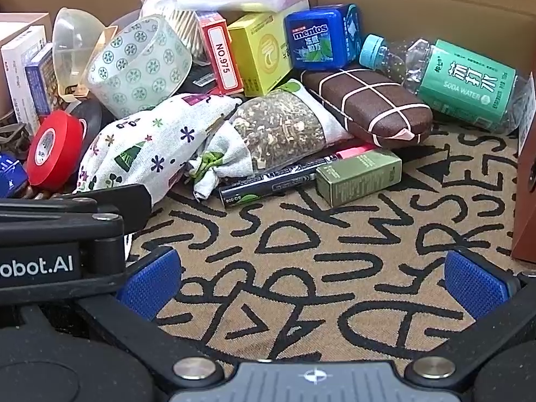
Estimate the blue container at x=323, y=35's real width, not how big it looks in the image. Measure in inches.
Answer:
2.8 inches
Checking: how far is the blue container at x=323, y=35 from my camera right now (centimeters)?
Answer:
35.7 centimeters.
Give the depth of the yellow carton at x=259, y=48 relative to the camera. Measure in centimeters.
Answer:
About 34.0 centimeters from the camera.
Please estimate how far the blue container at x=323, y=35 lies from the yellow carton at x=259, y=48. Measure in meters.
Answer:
Best guess: 0.060 meters.
